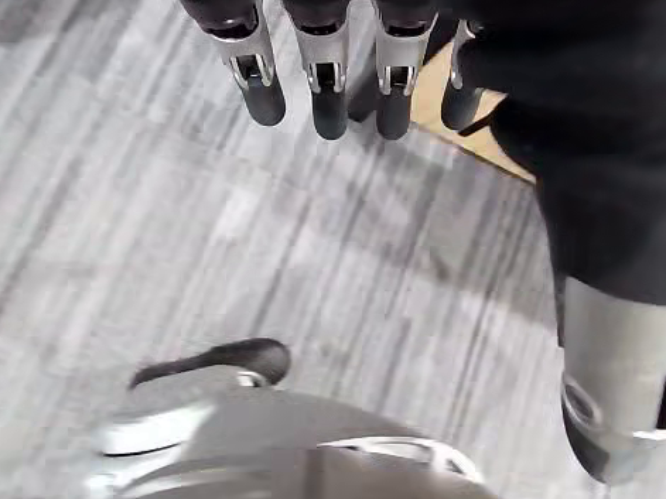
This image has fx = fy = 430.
**Question:** I'm checking: the point at column 229, row 464 further than 11 cm from the camera?
A. Yes
B. No
**Answer:** A

**Question:** For the point at column 195, row 289 and the point at column 248, row 445, how much farther from the camera is the first?
A. 60.5 cm
B. 30.9 cm
**Answer:** B

**Question:** Estimate the distance that separates the point at column 2, row 492 and the point at column 529, row 291.
A. 151.8 cm
B. 34.0 cm
C. 71.9 cm
D. 16.1 cm
**Answer:** C

**Question:** Judging by depth only, is the point at column 529, row 291 nearer to the viewer than the point at column 2, row 492?
A. No
B. Yes
**Answer:** A

